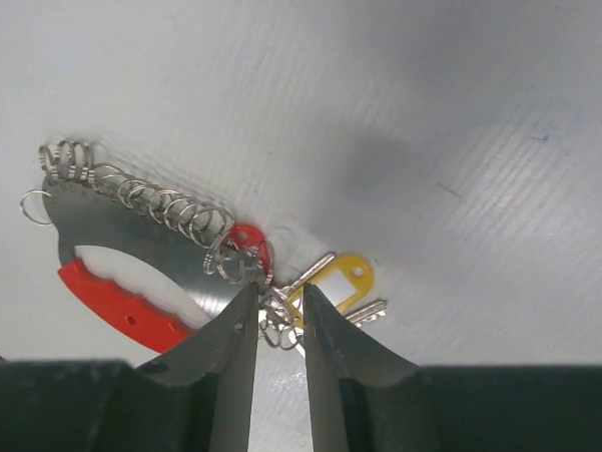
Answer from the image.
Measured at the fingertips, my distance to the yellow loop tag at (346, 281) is 4.8 cm.
